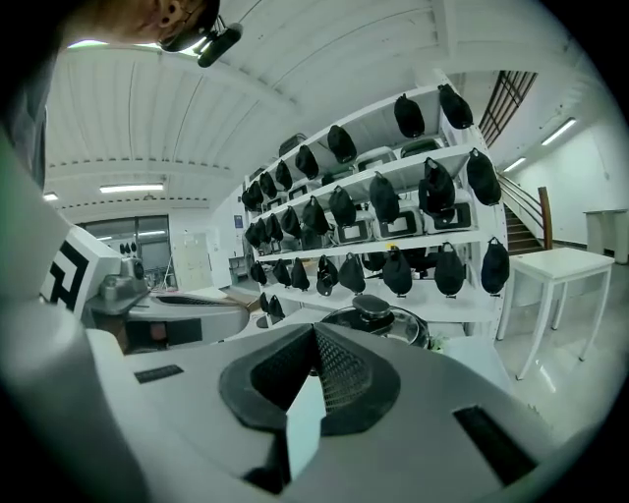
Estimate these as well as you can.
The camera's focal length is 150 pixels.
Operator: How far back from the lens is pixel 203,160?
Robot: Around 2.083 m
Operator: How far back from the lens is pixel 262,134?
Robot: Around 1.863 m
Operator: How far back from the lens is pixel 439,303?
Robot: Around 0.699 m
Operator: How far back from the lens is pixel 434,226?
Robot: Around 0.722 m
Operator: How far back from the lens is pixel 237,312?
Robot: Around 0.115 m
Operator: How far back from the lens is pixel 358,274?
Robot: Around 0.813 m
